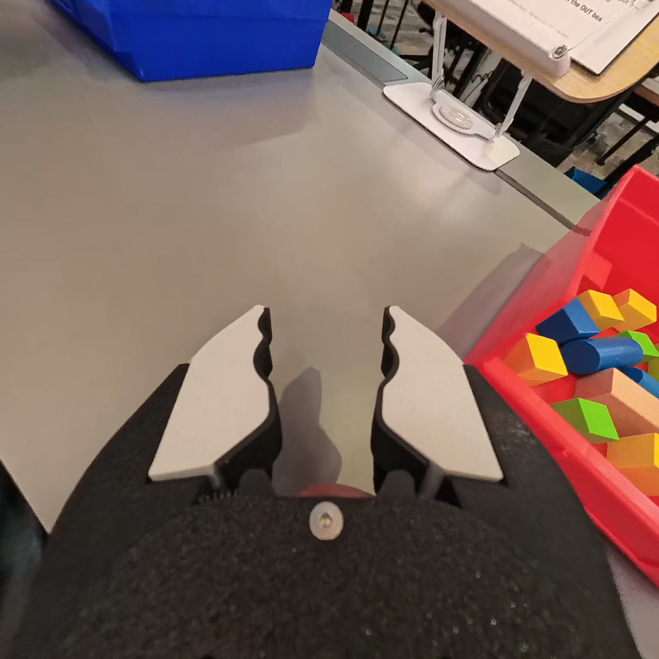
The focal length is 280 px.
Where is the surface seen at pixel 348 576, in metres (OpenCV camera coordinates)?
(0.003, 0.038, 0.043)

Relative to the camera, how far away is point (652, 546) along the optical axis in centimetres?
14.1

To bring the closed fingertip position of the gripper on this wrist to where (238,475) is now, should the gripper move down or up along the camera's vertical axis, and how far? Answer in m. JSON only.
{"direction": "down", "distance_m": 0.045}

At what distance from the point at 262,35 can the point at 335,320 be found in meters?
0.376

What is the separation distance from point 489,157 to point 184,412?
0.550 metres

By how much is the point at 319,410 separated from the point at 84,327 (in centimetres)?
14.6

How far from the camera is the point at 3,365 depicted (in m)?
0.141

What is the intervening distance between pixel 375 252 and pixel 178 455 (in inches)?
9.25

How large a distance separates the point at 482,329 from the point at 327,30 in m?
0.649

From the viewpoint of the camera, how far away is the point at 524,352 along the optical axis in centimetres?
20.7

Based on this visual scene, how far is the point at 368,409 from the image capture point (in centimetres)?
18.3

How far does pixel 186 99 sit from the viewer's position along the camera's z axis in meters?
0.295

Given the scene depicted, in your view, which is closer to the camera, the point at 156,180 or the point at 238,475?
the point at 238,475

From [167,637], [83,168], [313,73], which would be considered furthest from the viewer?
[313,73]

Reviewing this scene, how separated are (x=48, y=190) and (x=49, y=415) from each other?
0.165 meters

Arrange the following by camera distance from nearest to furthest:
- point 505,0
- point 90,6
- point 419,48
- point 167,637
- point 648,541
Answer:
point 167,637 < point 648,541 < point 90,6 < point 505,0 < point 419,48

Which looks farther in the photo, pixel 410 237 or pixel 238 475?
pixel 410 237

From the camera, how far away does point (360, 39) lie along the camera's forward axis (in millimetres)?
554

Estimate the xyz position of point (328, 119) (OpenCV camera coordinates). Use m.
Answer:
(-0.001, -0.273, 0.361)

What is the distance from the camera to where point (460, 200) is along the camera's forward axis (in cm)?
35.2

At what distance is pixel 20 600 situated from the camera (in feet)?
0.466

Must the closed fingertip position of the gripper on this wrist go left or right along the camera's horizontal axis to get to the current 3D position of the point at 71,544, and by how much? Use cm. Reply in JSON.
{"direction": "left", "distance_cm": 4.5}

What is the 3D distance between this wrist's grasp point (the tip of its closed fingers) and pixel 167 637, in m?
0.120

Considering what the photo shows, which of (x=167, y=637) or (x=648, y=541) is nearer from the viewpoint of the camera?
(x=167, y=637)

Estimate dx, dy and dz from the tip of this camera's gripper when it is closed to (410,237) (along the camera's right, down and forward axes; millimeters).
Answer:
(85, -86, 143)

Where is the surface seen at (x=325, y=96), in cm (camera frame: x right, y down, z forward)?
(-0.6, -32.9, 39.1)

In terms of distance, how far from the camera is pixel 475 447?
66mm
